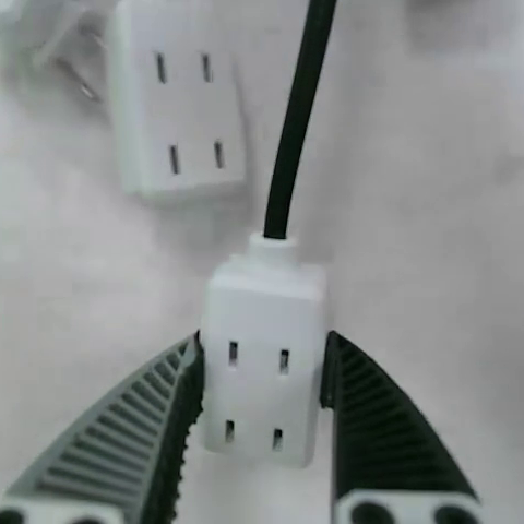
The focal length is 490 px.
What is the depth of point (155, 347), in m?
0.16
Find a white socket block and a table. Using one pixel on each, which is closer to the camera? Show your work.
White socket block: at (263, 307), depth ≈ 10.7 cm
Table: at (465, 164), depth ≈ 13.4 cm
Depths: 10.7 < 13.4
Closer: white socket block
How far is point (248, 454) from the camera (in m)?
0.12
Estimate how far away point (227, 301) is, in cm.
10.8
